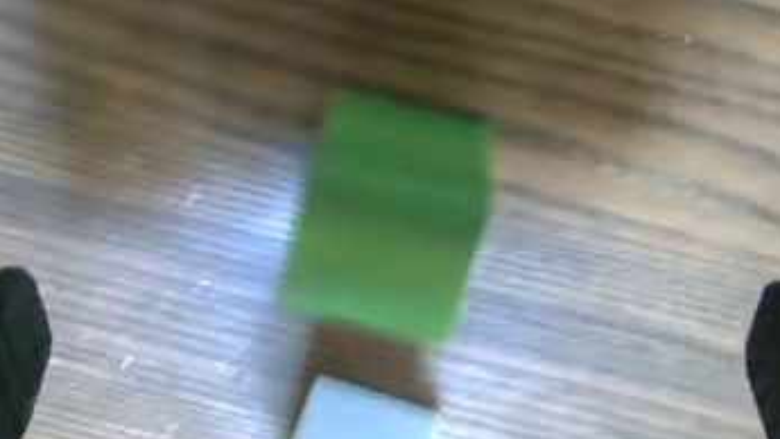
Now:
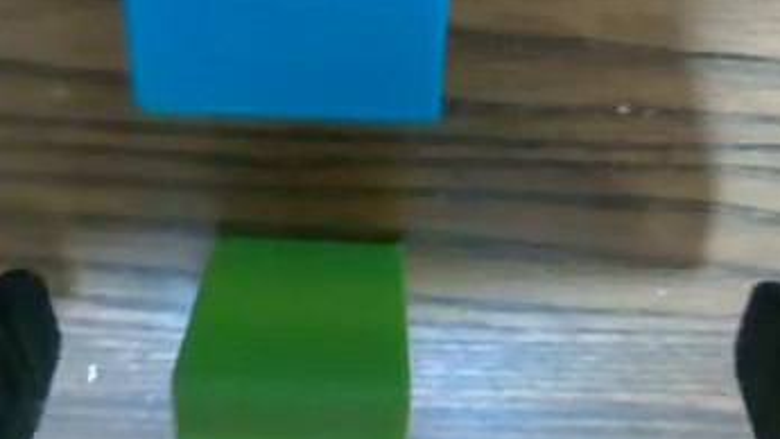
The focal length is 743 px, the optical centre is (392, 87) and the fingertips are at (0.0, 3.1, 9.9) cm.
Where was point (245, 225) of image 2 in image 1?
[364, 81]
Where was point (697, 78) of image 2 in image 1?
[750, 26]
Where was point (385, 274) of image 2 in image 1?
[473, 145]
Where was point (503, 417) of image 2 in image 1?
[528, 309]
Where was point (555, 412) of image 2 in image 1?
[572, 313]
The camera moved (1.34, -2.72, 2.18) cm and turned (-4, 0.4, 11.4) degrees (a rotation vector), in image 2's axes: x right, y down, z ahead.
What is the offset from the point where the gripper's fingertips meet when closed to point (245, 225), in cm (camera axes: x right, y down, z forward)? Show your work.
In image 1: (364, 81)
Lens distortion: small
Without the rotation = (364, 81) rotated by (4, -0.4, -11.4) degrees = (353, 36)
Parallax in y = 36 - 225 = -189 px
Pixels from centre = 36 - 87 = -51 px
Depth = (focal length * move down - pixels from centre * move ahead) / parallax = (743 * (-2.72) - (-51) * 2.18) / (-189) = (-2020.96 - (-111.18)) / (-189) = -1909.78 / (-189) = 10.1 cm
Right of the camera = (x - centre x) * depth / focal length = (245 - 392) * 10.1 / 743 = -2.0 cm
Down from the camera = (y - centre y) * depth / focal length = (225 - 87) * 10.1 / 743 = 1.9 cm
Offset = (right, down, depth) - fingertips = (-2.0, 1.9, 10.1) - (0.0, 3.1, 9.9) = (-2.0, -1.2, 0.2) cm
Between the fingers? maybe
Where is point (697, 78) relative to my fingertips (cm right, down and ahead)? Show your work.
In image 1: (750, 26)
Lens distortion: small
Without the rotation = (750, 26) rotated by (4, -0.4, -11.4) degrees = (723, -96)
Parallax in y = -96 - 78 = -174 px
Pixels from centre = -96 - 87 = -183 px
Depth = (focal length * move down - pixels from centre * move ahead) / parallax = (743 * (-2.72) - (-183) * 2.18) / (-174) = (-2020.96 - (-398.94)) / (-174) = -1622.02 / (-174) = 9.3 cm
Right of the camera = (x - centre x) * depth / focal length = (697 - 392) * 9.3 / 743 = 3.8 cm
Down from the camera = (y - centre y) * depth / focal length = (78 - 87) * 9.3 / 743 = -0.1 cm
Offset = (right, down, depth) - fingertips = (3.8, -0.1, 9.3) - (0.0, 3.1, 9.9) = (3.8, -3.2, -0.6) cm
Between the fingers? no
